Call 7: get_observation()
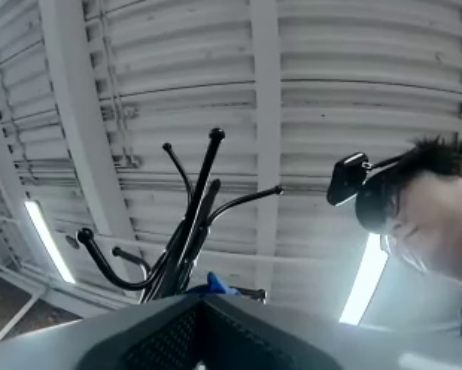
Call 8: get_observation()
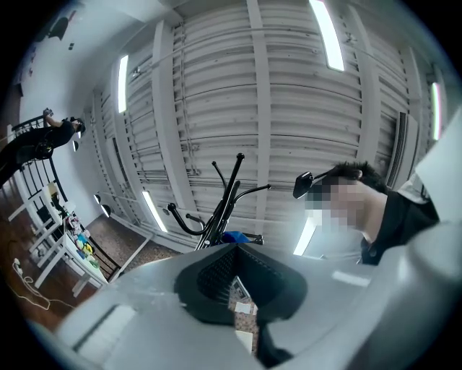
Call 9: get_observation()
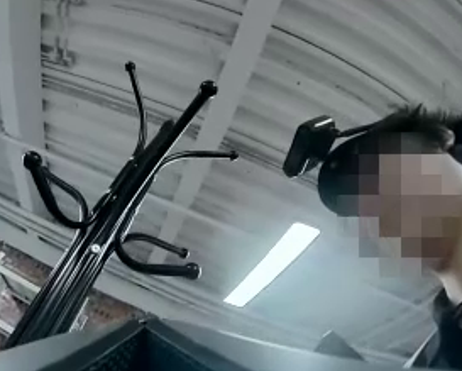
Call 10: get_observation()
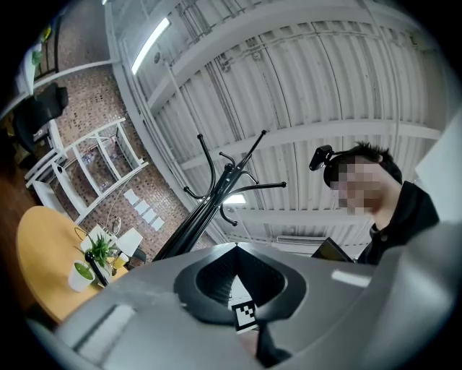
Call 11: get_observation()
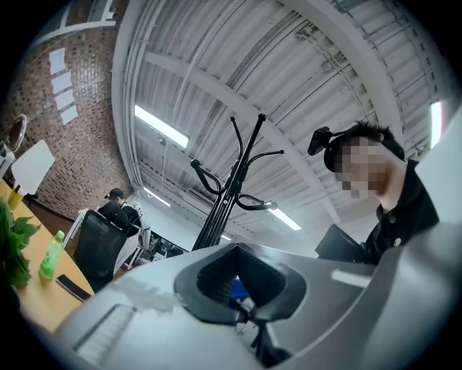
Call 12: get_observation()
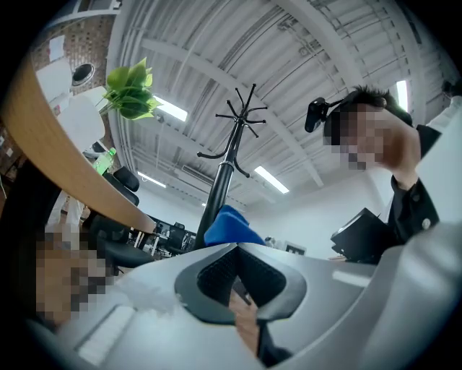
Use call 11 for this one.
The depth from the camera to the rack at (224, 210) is twenty-seven centimetres.
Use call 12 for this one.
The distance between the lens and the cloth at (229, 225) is twenty centimetres.
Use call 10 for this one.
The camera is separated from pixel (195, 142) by two hundred twenty-three centimetres.
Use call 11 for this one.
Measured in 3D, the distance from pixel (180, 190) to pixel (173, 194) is seventy-four centimetres.
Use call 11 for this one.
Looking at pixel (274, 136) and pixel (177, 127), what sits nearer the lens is pixel (274, 136).
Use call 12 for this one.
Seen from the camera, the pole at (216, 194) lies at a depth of twenty-eight centimetres.
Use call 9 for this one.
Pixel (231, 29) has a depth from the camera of one hundred fifty-three centimetres.
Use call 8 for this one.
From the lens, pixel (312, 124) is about one hundred twenty-seven centimetres away.
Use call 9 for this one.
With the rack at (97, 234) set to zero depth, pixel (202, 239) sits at two hundred forty-three centimetres.
